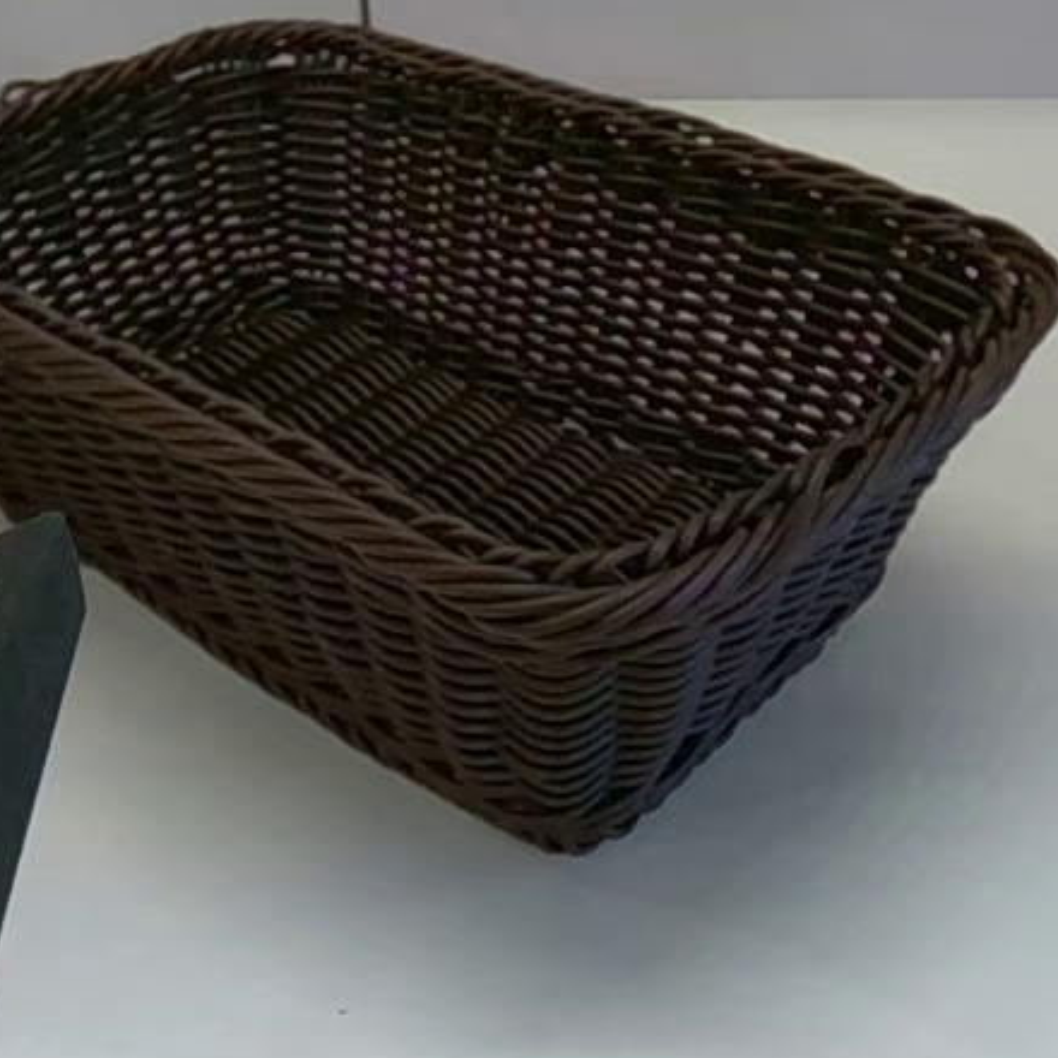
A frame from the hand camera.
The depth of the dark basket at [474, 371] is 511 mm.
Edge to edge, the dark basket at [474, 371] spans 195 mm.
